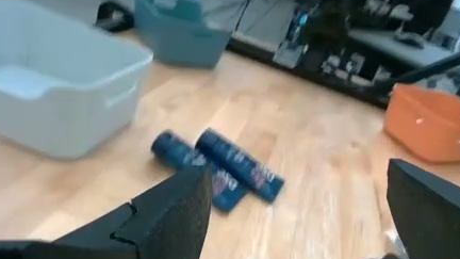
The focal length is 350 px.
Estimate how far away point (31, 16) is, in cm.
40.0
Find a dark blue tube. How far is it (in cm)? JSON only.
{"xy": [216, 148], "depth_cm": 36.6}
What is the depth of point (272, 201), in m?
0.354
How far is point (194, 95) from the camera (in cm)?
51.5
